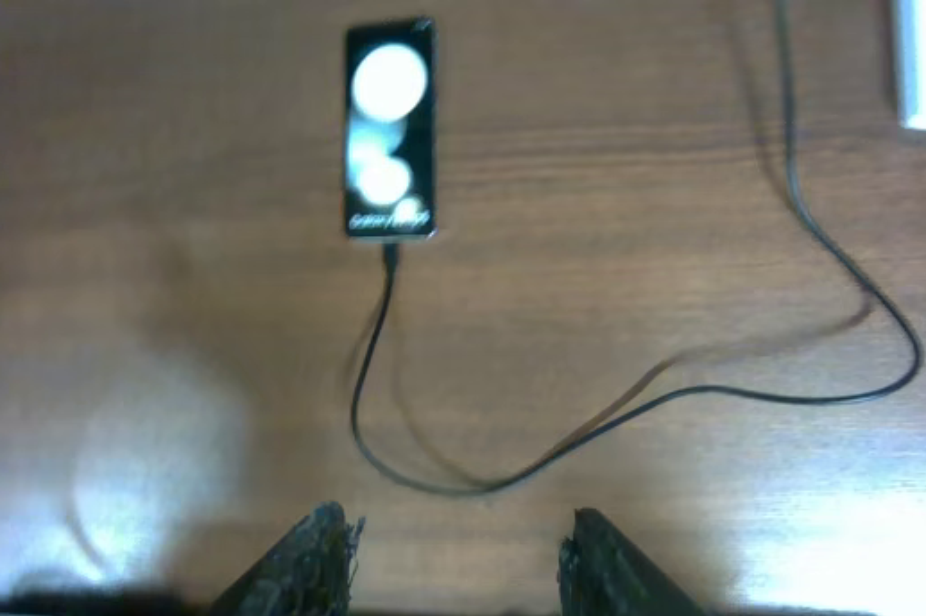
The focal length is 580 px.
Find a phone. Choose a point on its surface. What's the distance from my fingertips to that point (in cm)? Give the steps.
Where the fingertips would meet: at (461, 534), depth ≈ 9.5 cm
Phone: at (389, 52), depth ≈ 44.1 cm
Ahead = object depth − fingertip depth = 44.1 − 9.5 = 34.6 cm
Right of the fingertips ≈ -5.5 cm
Down from the fingertips ≈ -23.9 cm
Total distance = √(ahead² + right² + down²) = √(34.6² + (-5.5)² + (-23.9)²) = 42.4 cm
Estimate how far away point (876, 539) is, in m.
0.371
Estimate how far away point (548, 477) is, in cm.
41.2
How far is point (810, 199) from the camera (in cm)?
38.5
